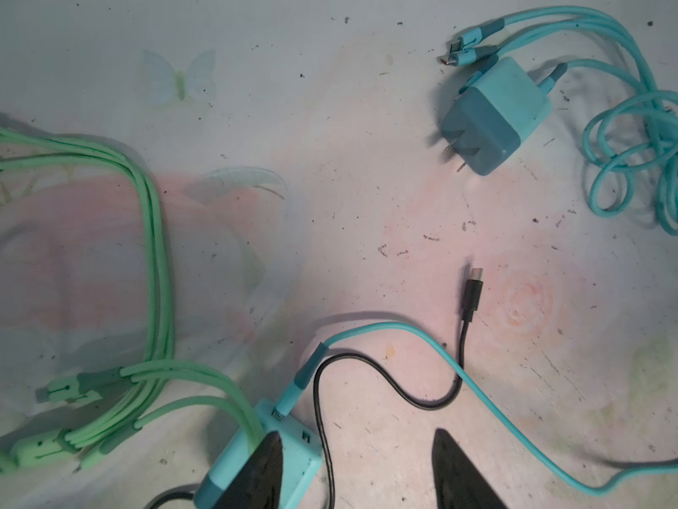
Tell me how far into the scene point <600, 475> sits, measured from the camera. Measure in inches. Looks like 6.0 in.
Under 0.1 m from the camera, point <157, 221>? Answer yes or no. no
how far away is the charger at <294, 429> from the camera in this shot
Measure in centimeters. Roughly 12.8 cm from the viewpoint.
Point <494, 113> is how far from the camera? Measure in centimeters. Point <494, 113> sits about 15.6 cm away.
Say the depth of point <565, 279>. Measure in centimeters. That's 17.1 cm.
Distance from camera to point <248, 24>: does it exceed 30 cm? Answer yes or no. no
